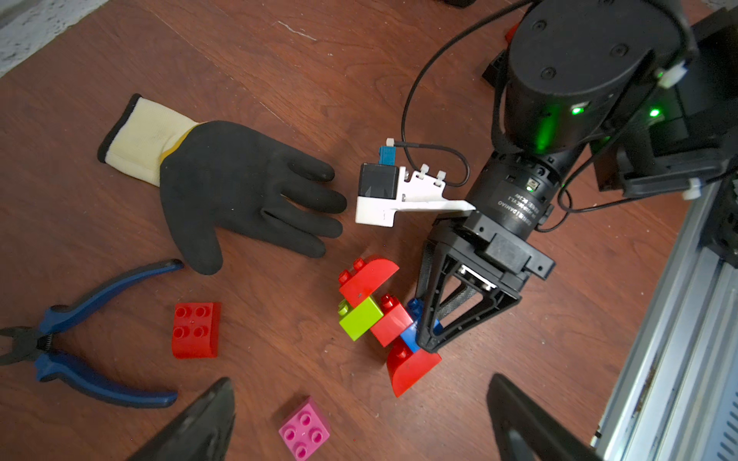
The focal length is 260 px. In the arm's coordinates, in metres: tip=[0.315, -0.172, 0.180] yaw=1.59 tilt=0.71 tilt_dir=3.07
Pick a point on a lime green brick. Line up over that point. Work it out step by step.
Lime green brick: pixel (360, 324)
Spot straight below the gripper: (352, 338)
Gap right in the image ≈ 0.006 m
Gap up in the image ≈ 0.011 m
Image right, in the arm's axes = (cos(yaw), sin(yaw)) = (cos(1.59), sin(1.59)) = (-0.019, 1.000)
Image up, in the arm's axes = (-sin(yaw), cos(yaw)) = (-1.000, -0.019)
Move = gap right * image right + gap up * image up = 0.006 * (-0.019, 1.000) + 0.011 * (-1.000, -0.019) = (-0.011, 0.006) m
Goal = tip + move = (0.315, -0.172) + (-0.011, 0.006) = (0.304, -0.166) m
Distance to move = sqrt((-0.011)^2 + 0.006^2) = 0.013 m
Already lined up (within 0.02 m)? 0.013 < 0.02, so yes
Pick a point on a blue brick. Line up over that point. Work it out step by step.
Blue brick: pixel (411, 333)
Spot straight below the gripper: (352, 338)
Gap right in the image ≈ 0.049 m
Gap up in the image ≈ 0.003 m
Image right, in the arm's axes = (cos(yaw), sin(yaw)) = (cos(1.59), sin(1.59)) = (-0.019, 1.000)
Image up, in the arm's axes = (-sin(yaw), cos(yaw)) = (-1.000, -0.019)
Move = gap right * image right + gap up * image up = 0.049 * (-0.019, 1.000) + 0.003 * (-1.000, -0.019) = (-0.004, 0.049) m
Goal = tip + move = (0.315, -0.172) + (-0.004, 0.049) = (0.311, -0.123) m
Distance to move = sqrt((-0.004)^2 + 0.049^2) = 0.049 m
Already lined up (within 0.02 m)? 0.049 >= 0.02, so no
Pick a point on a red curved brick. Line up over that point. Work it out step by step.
Red curved brick: pixel (368, 277)
Spot straight below the gripper: (352, 338)
Gap right in the image ≈ 0.012 m
Gap up in the image ≈ 0.045 m
Image right, in the arm's axes = (cos(yaw), sin(yaw)) = (cos(1.59), sin(1.59)) = (-0.019, 1.000)
Image up, in the arm's axes = (-sin(yaw), cos(yaw)) = (-1.000, -0.019)
Move = gap right * image right + gap up * image up = 0.012 * (-0.019, 1.000) + 0.045 * (-1.000, -0.019) = (-0.045, 0.011) m
Goal = tip + move = (0.315, -0.172) + (-0.045, 0.011) = (0.270, -0.161) m
Distance to move = sqrt((-0.045)^2 + 0.011^2) = 0.046 m
Already lined up (within 0.02 m)? 0.046 >= 0.02, so no
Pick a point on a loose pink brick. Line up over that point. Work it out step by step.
Loose pink brick: pixel (305, 433)
Spot straight below the gripper: (352, 338)
Gap right in the image ≈ -0.039 m
Gap up in the image ≈ -0.075 m
Image right, in the arm's axes = (cos(yaw), sin(yaw)) = (cos(1.59), sin(1.59)) = (-0.019, 1.000)
Image up, in the arm's axes = (-sin(yaw), cos(yaw)) = (-1.000, -0.019)
Move = gap right * image right + gap up * image up = -0.039 * (-0.019, 1.000) + (-0.075) * (-1.000, -0.019) = (0.076, -0.038) m
Goal = tip + move = (0.315, -0.172) + (0.076, -0.038) = (0.391, -0.210) m
Distance to move = sqrt(0.076^2 + (-0.038)^2) = 0.085 m
Already lined up (within 0.02 m)? 0.085 >= 0.02, so no
